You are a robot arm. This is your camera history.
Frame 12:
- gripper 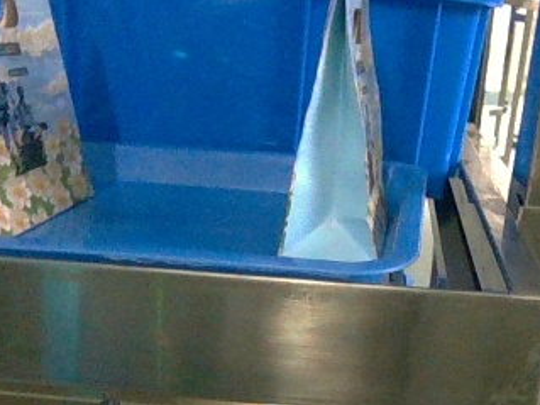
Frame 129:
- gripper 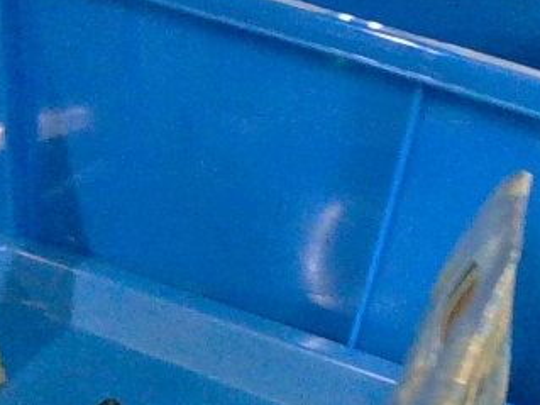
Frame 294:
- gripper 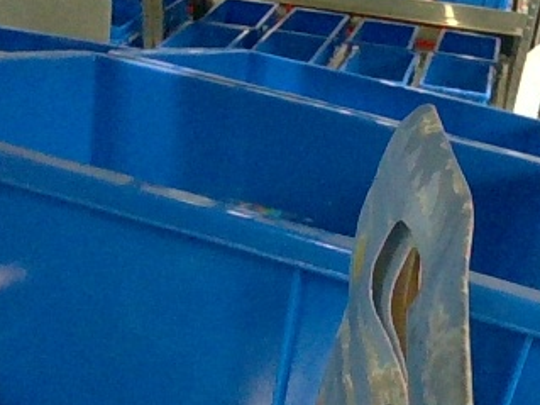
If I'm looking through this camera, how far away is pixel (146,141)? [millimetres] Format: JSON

{"result_mm": 688}

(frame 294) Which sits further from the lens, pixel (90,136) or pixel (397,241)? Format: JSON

{"result": "pixel (90,136)"}

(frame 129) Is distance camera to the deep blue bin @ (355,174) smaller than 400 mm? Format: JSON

{"result": true}

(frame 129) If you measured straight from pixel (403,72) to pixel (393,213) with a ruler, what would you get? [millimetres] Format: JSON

{"result_mm": 58}

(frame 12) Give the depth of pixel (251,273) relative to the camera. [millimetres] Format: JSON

{"result_mm": 323}

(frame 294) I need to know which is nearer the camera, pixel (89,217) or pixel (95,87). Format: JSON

{"result": "pixel (89,217)"}

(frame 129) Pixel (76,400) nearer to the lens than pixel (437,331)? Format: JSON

{"result": false}

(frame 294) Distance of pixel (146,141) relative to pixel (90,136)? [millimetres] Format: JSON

{"result_mm": 56}

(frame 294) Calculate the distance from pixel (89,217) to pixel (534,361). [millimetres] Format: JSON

{"result_mm": 200}

